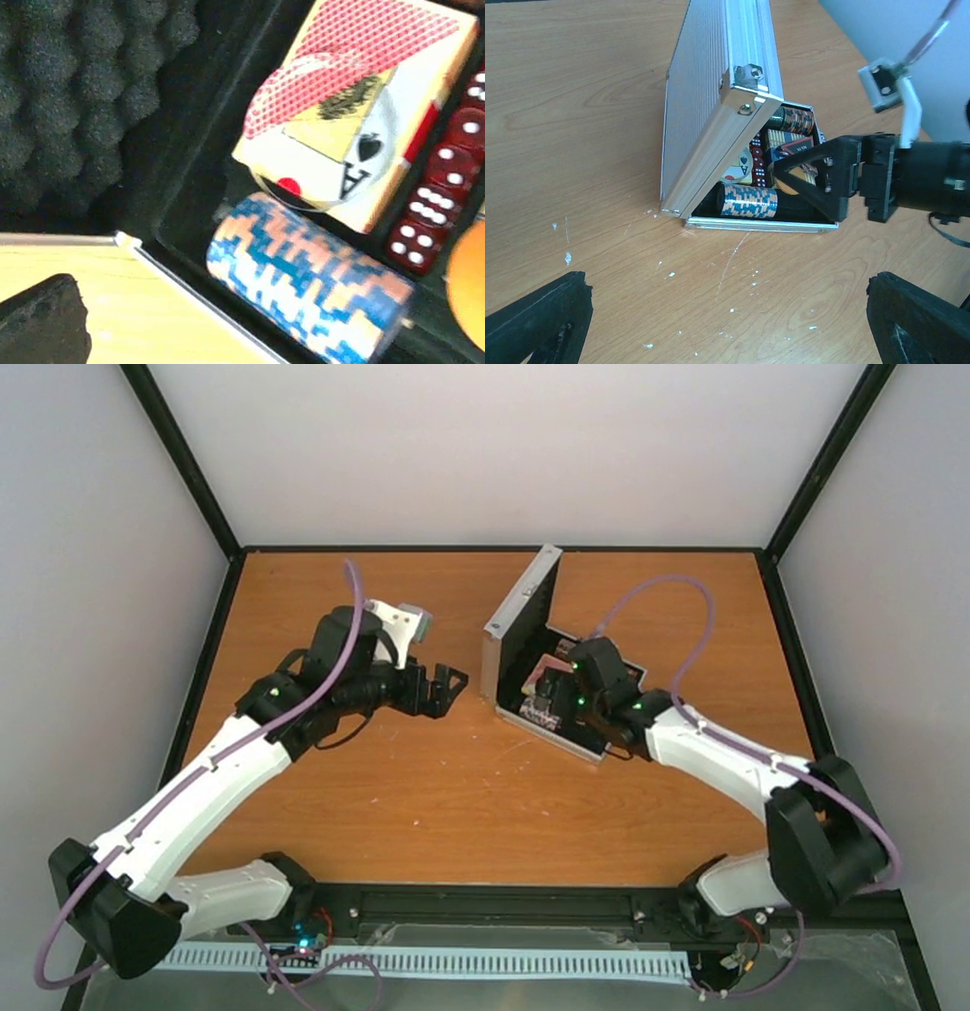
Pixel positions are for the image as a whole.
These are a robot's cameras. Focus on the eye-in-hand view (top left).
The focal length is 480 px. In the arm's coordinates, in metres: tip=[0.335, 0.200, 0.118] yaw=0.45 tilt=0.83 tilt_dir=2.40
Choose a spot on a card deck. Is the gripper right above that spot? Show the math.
Card deck: pixel (370, 113)
Going straight down, the gripper lands at: (375, 292)
Offset right in the picture ≈ 0.000 m
Offset up in the picture ≈ 0.064 m
Picture right, in the arm's axes = (cos(yaw), sin(yaw)) = (cos(0.45), sin(0.45)) = (0.900, 0.435)
Picture up, in the arm's axes = (-sin(yaw), cos(yaw)) = (-0.435, 0.900)
Move = offset right × picture right + offset up × picture up = 0.000 × (0.900, 0.435) + 0.064 × (-0.435, 0.900) = (-0.028, 0.058) m
New position = tip + move = (0.335, 0.200) + (-0.028, 0.058) = (0.307, 0.258) m
Length of the move = √((-0.028)² + 0.058²) = 0.064 m
Lined up (within 0.02 m)? 0.064 ≥ 0.02, so no
